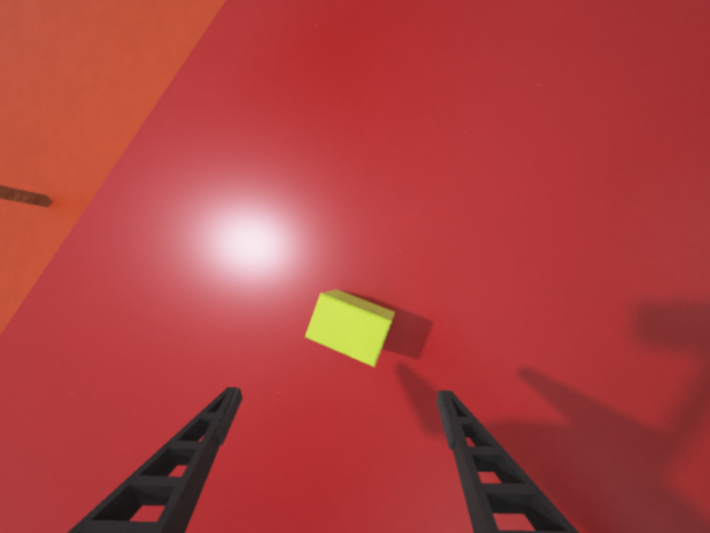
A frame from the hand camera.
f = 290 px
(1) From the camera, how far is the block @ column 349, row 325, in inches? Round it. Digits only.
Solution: 8
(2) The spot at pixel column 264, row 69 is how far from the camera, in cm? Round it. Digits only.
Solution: 27
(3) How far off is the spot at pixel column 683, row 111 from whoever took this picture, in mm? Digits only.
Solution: 205
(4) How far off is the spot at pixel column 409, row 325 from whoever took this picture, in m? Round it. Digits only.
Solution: 0.24
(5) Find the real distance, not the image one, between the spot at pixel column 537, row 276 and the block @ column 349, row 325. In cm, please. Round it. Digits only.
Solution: 15
